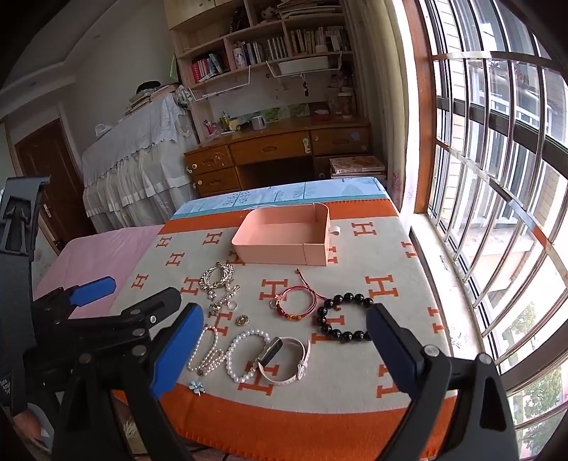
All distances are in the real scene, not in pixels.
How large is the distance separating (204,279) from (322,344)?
0.25 meters

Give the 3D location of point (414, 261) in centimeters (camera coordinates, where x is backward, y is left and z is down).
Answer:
(-33.1, -22.6, 3.0)

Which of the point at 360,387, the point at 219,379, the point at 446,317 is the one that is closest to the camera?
the point at 360,387

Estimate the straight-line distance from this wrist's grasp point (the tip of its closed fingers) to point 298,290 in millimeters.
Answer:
218

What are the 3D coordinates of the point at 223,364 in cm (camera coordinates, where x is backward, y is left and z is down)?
(-26.3, 8.6, 16.9)

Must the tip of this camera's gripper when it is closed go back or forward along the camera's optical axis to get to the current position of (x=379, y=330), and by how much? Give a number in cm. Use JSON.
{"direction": "back", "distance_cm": 3.6}

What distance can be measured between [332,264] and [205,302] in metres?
0.23

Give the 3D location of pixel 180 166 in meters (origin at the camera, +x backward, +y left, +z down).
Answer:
(-1.360, 0.752, -0.562)

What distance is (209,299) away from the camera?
362mm

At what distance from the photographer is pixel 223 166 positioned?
4.256ft

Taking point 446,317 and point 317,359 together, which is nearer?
point 317,359

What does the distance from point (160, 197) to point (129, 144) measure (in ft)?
1.87

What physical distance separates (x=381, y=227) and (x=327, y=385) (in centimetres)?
32.0

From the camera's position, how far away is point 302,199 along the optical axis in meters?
0.57

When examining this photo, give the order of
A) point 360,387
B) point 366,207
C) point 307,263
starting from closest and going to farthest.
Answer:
point 360,387
point 307,263
point 366,207

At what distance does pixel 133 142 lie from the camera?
126.3cm

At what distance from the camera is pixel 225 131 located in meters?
1.49

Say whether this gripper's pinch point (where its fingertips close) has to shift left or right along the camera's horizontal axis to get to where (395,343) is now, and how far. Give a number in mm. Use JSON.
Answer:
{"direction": "right", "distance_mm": 46}

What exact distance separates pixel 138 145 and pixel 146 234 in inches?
36.35

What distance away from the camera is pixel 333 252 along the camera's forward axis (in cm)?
39.3

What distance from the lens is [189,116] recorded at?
4.369 ft

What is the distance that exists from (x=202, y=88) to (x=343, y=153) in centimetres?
118.6

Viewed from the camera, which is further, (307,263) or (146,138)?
(146,138)

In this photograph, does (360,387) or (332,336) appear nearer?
(360,387)

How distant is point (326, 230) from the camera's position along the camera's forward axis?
36.6 centimetres

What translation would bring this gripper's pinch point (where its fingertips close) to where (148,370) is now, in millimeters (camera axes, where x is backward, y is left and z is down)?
(69, 53, 12)

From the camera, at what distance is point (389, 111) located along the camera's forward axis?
0.62 meters
